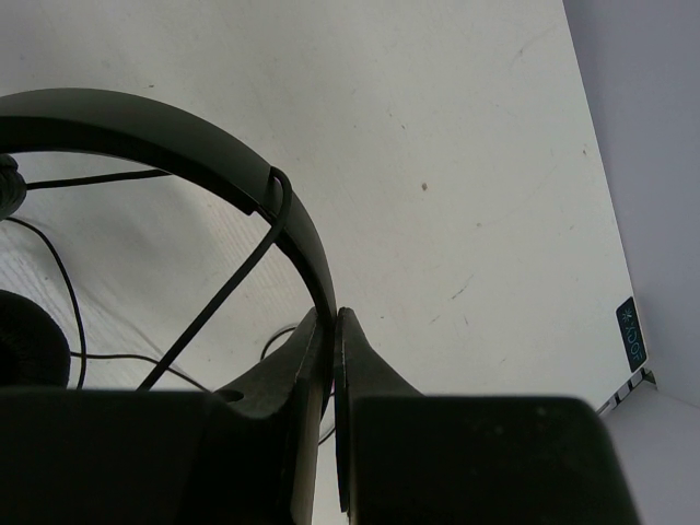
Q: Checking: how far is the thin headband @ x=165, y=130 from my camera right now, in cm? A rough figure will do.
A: Close to 10 cm.
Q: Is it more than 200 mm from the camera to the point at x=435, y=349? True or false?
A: True
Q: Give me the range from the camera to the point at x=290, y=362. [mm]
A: 94 mm, roughly.
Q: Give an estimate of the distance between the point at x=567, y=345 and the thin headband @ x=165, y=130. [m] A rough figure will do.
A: My estimate is 0.52 m.
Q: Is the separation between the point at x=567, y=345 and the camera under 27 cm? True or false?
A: False
